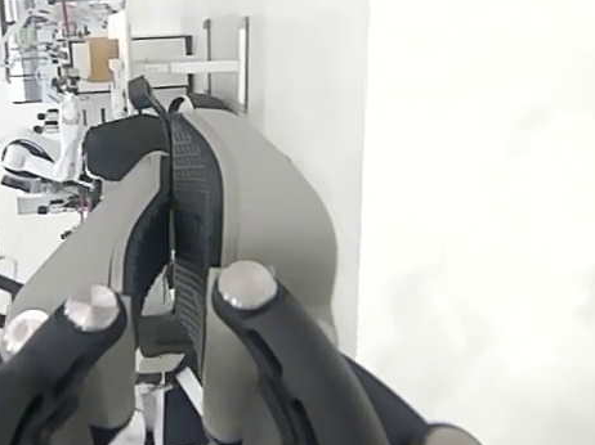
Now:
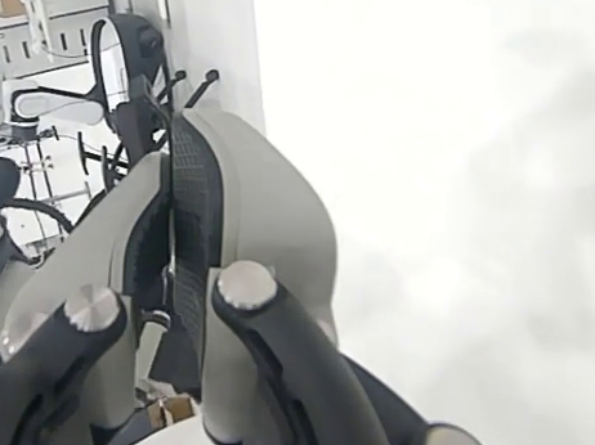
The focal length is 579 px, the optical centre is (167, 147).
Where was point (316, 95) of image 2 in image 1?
[426, 168]
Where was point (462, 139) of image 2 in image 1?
out of view
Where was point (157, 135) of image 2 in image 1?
hidden
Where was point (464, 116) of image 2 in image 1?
out of view
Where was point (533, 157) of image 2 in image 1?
out of view
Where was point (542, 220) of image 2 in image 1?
out of view
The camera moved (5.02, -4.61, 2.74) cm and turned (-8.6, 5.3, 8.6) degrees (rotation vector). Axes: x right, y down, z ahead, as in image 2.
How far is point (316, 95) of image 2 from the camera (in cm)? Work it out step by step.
Same point in image 1: (426, 168)
Lens distortion: small
Corrected for the turn = (426, 168) rotated by (8.6, -5.3, -8.6) degrees = (360, 48)
Disparity in y = 48 − 95 = -47 px
Pixels from centre = 48 − 147 = -99 px
Depth = (focal length × move down − pixels from centre × move ahead) / disparity = (579 × (-4.61) − (-99) × 2.74) / (-47) = (-2669.19 − (-271.26)) / (-47) = -2397.93 / (-47) = 51.0 cm
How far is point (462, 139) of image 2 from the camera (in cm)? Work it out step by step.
Same point in image 1: out of view, so can't triangulate
Depth ≈ 35.1 cm
